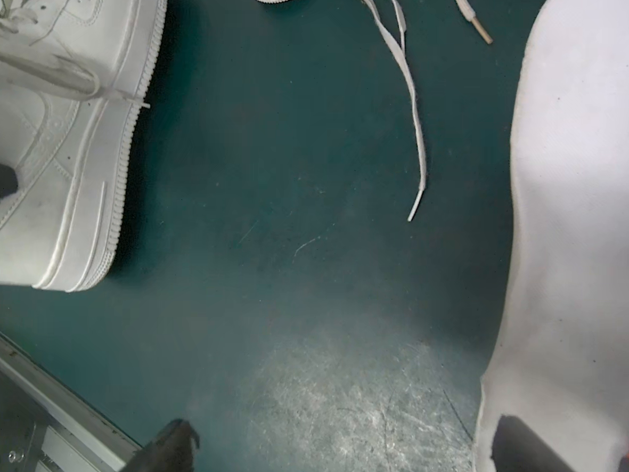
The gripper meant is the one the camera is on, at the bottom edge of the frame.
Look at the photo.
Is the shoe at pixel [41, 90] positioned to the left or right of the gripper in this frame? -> left
